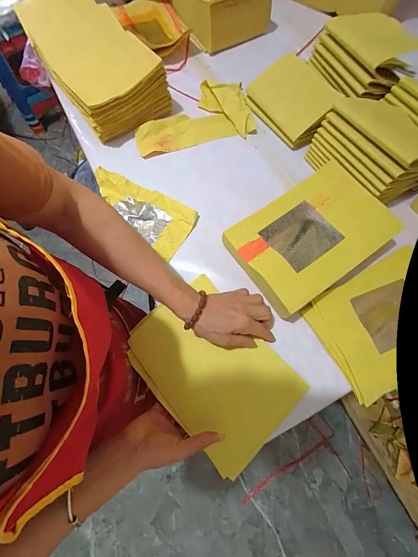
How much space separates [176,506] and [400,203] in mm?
1270

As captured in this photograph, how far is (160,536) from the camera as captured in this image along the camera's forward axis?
1031 mm

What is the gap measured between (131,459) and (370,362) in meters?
0.340

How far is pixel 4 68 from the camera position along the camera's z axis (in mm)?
1441

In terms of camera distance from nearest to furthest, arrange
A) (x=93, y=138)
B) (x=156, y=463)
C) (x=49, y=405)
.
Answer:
(x=49, y=405), (x=156, y=463), (x=93, y=138)

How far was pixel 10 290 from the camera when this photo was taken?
0.163 m

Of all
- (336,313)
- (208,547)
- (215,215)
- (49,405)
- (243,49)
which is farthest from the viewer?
(208,547)

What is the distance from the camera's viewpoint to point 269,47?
0.690 meters

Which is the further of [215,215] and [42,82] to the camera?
[42,82]

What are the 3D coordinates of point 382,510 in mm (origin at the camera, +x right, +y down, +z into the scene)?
(662, 885, 1039)

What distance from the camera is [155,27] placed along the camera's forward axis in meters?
0.657

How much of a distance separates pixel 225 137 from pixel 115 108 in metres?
0.211

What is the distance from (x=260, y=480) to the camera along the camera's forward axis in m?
1.100

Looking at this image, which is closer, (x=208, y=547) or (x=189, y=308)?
(x=189, y=308)

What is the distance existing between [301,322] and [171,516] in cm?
109.3

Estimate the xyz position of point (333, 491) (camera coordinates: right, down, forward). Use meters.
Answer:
(0.496, 0.852, 1.087)

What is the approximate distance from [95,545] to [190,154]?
4.613 ft

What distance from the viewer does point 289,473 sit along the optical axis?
110.8 centimetres

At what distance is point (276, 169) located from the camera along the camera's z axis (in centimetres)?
52.1

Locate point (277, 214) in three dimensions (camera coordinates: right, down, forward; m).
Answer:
(0.109, -0.102, 0.435)

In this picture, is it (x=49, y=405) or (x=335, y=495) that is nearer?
(x=49, y=405)

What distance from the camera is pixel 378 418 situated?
3.243ft

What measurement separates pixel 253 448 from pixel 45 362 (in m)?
0.300
